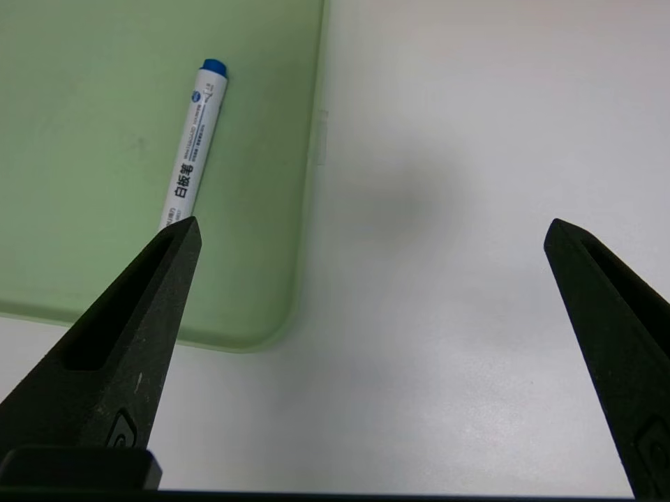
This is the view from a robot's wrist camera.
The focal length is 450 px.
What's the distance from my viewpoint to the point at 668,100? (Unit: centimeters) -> 23.2 centimeters
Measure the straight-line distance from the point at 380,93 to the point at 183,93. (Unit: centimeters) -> 11.6 centimeters
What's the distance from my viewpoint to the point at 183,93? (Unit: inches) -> 10.6 inches
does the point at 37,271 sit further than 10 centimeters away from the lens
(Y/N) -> Y
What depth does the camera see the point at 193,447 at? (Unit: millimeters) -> 268 millimeters
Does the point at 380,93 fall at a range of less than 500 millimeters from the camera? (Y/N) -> Y
